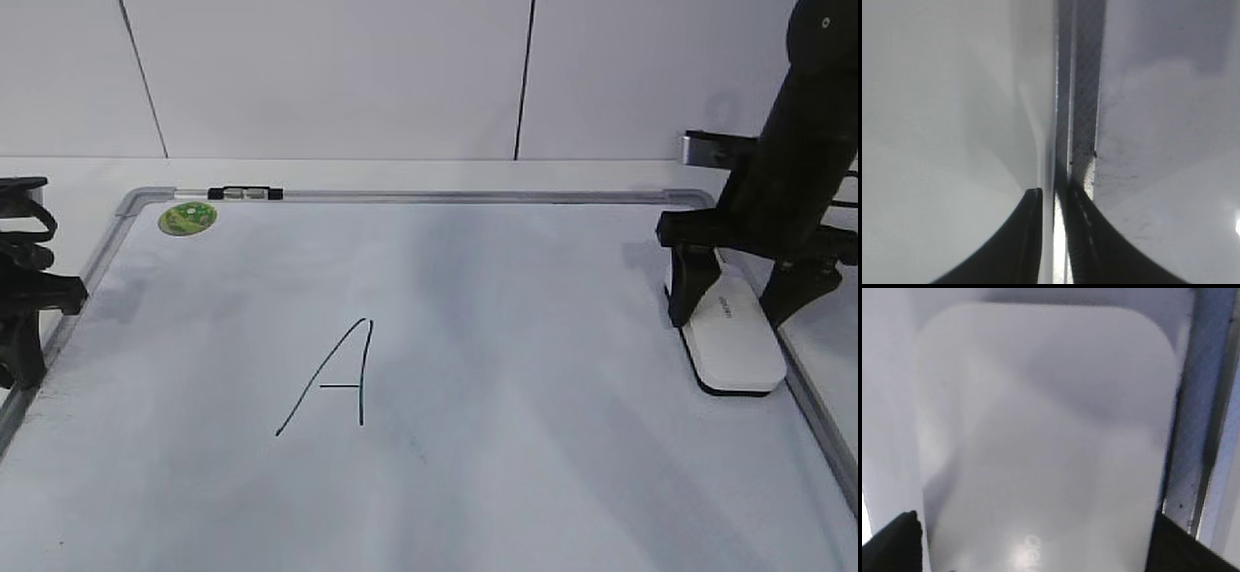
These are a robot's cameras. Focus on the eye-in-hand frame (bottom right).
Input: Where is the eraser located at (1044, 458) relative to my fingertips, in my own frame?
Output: The eraser located at (1044, 458) is 0.4 cm right, 3.1 cm up and 1.1 cm back.
